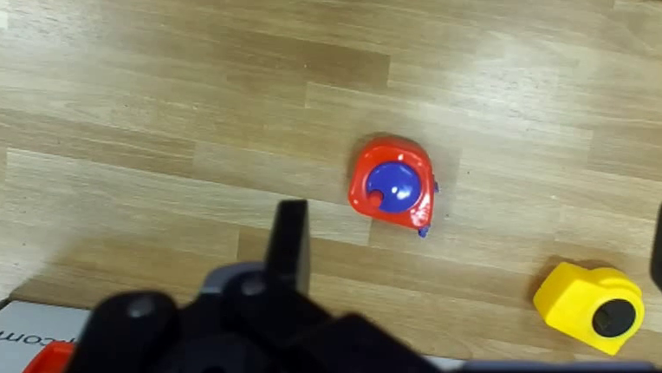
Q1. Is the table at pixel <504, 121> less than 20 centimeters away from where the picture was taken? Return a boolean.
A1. false

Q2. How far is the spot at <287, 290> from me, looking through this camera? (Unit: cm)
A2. It's 11.7 centimeters away.

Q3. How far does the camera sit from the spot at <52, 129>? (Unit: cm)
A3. Maybe 44.8 centimeters.

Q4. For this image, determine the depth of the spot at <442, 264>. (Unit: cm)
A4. Close to 45.5 centimeters.

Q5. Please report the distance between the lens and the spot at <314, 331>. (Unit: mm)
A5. Roughly 98 millimeters from the viewpoint.

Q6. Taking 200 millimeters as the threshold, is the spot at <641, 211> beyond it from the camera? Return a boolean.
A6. true

